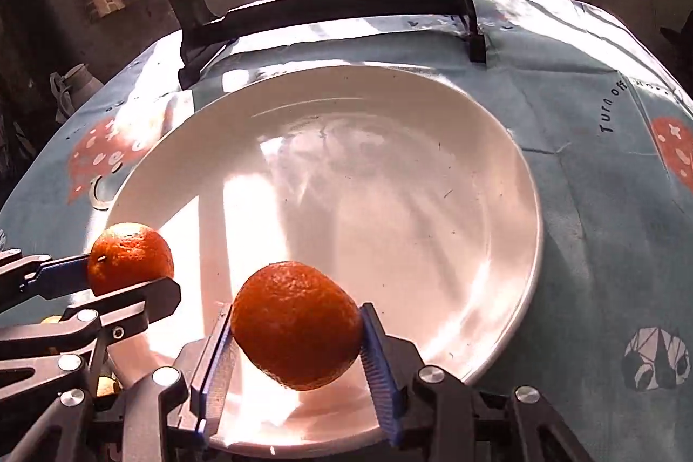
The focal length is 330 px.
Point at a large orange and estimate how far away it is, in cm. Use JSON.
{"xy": [297, 323], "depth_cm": 9.3}
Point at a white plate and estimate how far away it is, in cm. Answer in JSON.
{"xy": [378, 177], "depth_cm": 19.5}
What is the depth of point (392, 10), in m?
0.31
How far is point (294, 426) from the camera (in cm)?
11.3
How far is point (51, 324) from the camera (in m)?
0.08
